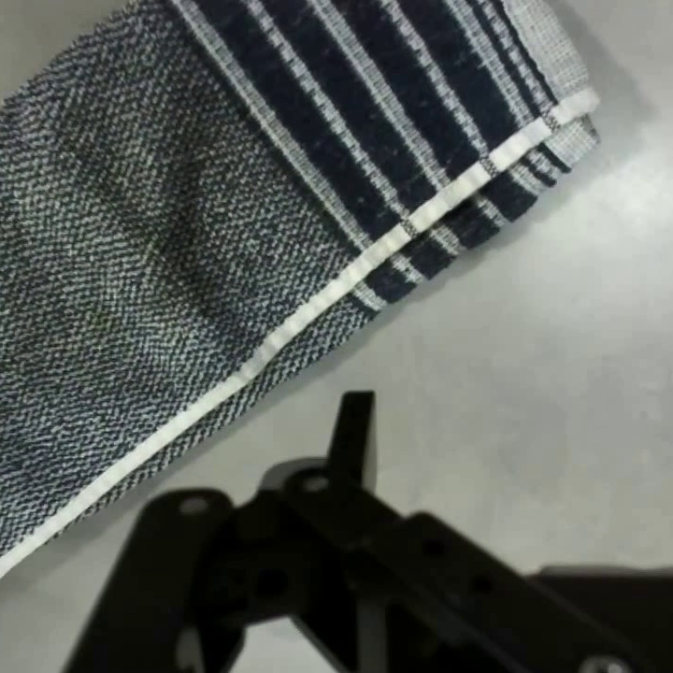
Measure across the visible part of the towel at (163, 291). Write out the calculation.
True span ≈ 14.6 cm
Endpoints: (19, 88), (248, 409)
Apparent span = sqrt((248 - 19)^2 + (409 - 88)^2) = 394 px
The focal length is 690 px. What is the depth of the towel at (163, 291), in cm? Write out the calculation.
Distance = focal length * true span / apparent span = 690 * 14.6 / 394 = 25.6 cm
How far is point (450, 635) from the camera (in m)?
0.081
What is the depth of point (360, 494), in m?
0.112
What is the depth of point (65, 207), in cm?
25.2
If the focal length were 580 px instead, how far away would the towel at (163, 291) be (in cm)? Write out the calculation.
Distance = focal length * true span / apparent span = 580 * 14.6 / 394 = 21.5 cm
